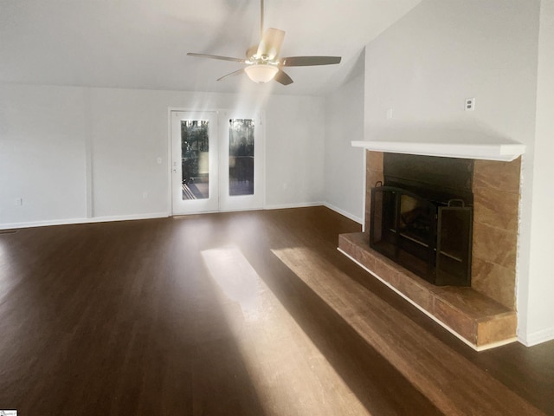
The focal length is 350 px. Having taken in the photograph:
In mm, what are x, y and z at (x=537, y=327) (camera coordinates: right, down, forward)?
(1905, 871, 2570)

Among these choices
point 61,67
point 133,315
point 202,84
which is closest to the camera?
point 133,315

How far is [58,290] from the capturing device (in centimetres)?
349

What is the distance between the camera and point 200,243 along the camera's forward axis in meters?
5.11

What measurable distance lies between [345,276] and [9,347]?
297 cm

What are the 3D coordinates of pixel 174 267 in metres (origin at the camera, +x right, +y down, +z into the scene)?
(-1.21, 0.70, 4.15)

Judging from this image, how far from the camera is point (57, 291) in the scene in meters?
3.46

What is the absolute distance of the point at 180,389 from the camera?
2.10 meters

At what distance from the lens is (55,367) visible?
2.29 meters

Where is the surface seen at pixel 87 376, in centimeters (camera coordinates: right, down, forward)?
(-119, 106, 221)

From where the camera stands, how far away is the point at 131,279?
3773 millimetres

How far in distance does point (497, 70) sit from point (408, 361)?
222cm

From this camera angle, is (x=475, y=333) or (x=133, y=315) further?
(x=133, y=315)

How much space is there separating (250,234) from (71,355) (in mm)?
3346

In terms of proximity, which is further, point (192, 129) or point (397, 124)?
point (192, 129)

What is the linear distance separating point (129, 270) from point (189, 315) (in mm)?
1403

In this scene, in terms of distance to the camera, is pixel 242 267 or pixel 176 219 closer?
pixel 242 267

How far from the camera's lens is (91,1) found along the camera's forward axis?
359cm

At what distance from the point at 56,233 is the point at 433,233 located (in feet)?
17.9

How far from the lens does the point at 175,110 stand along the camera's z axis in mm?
6629

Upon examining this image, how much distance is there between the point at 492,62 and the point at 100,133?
19.5 ft

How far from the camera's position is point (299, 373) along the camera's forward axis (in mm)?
2236

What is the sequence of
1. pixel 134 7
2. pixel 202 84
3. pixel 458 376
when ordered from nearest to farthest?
pixel 458 376 < pixel 134 7 < pixel 202 84
